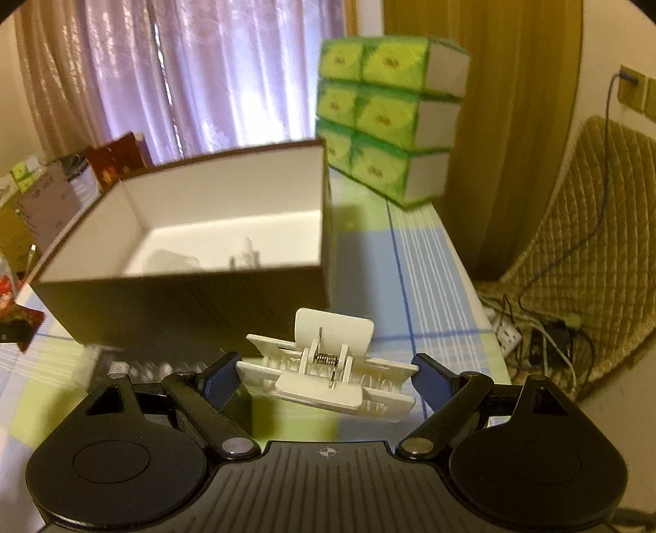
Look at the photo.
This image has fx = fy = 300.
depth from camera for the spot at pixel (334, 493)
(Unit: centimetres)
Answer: 4.5 cm
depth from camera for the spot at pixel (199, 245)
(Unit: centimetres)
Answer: 42.1 cm
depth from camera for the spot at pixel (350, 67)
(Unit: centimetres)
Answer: 40.8 cm
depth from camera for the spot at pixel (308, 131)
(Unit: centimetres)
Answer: 131.4 cm
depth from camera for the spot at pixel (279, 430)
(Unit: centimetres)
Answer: 23.7 cm
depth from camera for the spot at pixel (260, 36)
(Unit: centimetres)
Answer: 98.0 cm
